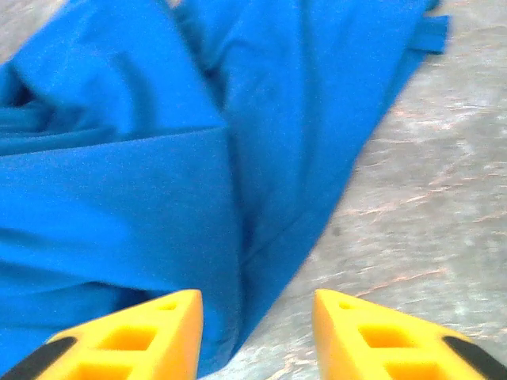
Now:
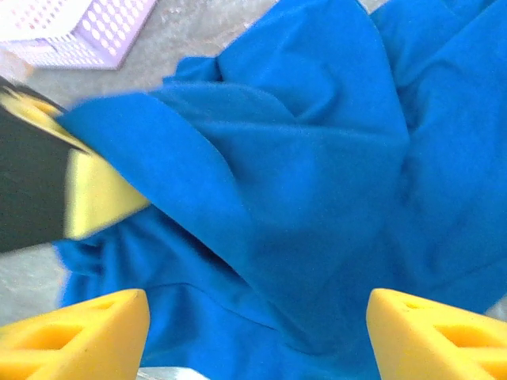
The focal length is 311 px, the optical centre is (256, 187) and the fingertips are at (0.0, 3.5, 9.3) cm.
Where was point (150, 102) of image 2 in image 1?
out of view
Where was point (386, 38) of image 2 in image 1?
[188, 25]
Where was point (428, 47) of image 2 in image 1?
[223, 27]
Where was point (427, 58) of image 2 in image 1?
[223, 38]
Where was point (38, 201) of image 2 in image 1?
out of view
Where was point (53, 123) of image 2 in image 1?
out of view
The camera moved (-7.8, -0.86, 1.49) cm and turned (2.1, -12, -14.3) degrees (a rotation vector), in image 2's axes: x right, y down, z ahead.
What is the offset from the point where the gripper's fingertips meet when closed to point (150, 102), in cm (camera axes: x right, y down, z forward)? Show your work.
Match in image 1: out of view, so can't triangulate
Estimated depth ≈ 12.4 cm
Right of the camera = (x - centre x) * depth / focal length = (150 - 256) * 12.4 / 311 = -4.2 cm
Down from the camera = (y - centre y) * depth / focal length = (102 - 187) * 12.4 / 311 = -3.4 cm
From the fingertips = (right, down, depth) - fingertips = (-4.2, -3.4, 12.4) - (0.0, 3.5, 9.3) = (-4.2, -6.9, 3.1) cm
Between the fingers? no
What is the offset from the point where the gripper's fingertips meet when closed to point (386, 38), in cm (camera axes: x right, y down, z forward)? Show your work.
Match in image 1: (188, 25)
Lens distortion: small
With the camera's turn undone = (188, 25) rotated by (-2.1, 12, 14.3) degrees = (293, 37)
Shift in x = 293 - 386 = -93 px
Pixels from centre = 293 - 256 = 37 px
Depth = (focal length * move right - pixels from centre * move ahead) / shift = (311 * (-7.8) - 37 * 1.49) / (-93) = (-2425.8 - 55.13) / (-93) = -2480.93 / (-93) = 26.7 cm
Right of the camera ≈ 11.4 cm
Down from the camera ≈ -13.0 cm
From the fingertips = (right, down, depth) - fingertips = (11.4, -13.0, 26.7) - (0.0, 3.5, 9.3) = (11.4, -16.5, 17.4) cm
Between the fingers? no
